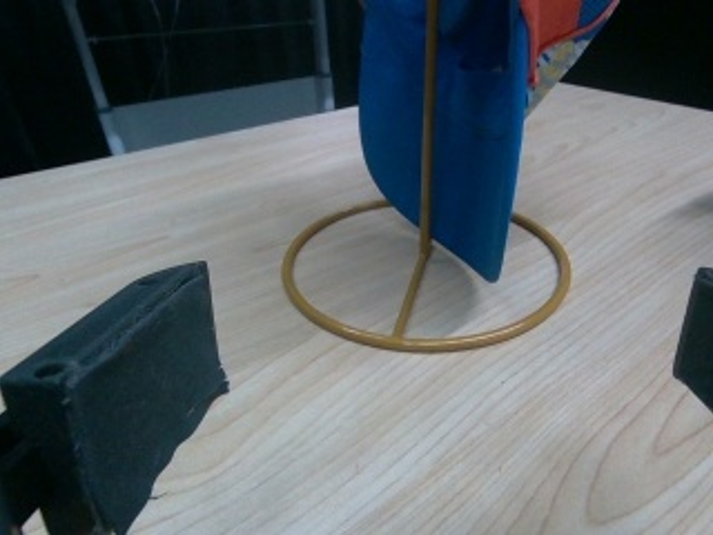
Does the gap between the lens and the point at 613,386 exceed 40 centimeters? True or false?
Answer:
False.
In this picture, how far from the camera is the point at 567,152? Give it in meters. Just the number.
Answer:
0.422
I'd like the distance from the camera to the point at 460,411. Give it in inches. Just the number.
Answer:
7.2
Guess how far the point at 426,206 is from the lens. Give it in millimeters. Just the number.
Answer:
258
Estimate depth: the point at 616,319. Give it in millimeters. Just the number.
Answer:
221
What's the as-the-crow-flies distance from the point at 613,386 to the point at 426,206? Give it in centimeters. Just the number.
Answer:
12.7
